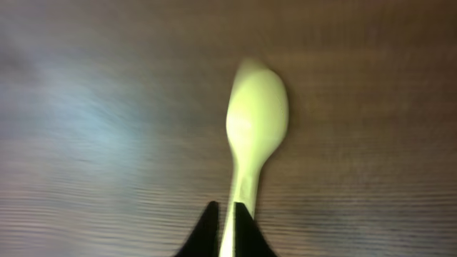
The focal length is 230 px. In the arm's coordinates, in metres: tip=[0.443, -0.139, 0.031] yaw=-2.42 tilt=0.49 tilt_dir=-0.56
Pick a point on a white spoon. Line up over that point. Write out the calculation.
White spoon: at (258, 113)
Where the gripper would land: (235, 193)
Error right in the image ≈ 0.013 m
Error up in the image ≈ 0.043 m
Image right, in the arm's axes = (cos(yaw), sin(yaw)) = (cos(-2.42), sin(-2.42)) = (-0.751, -0.661)
Image up, in the arm's axes = (-sin(yaw), cos(yaw)) = (0.661, -0.751)
Move = error right * image right + error up * image up = 0.013 * (-0.751, -0.661) + 0.043 * (0.661, -0.751) = (0.019, -0.041) m
New position = tip + move = (0.443, -0.139) + (0.019, -0.041) = (0.462, -0.180) m
Distance to move = sqrt(0.019^2 + (-0.041)^2) = 0.045 m
Lined up before the move (within 0.02 m)? 0.045 >= 0.02, so no
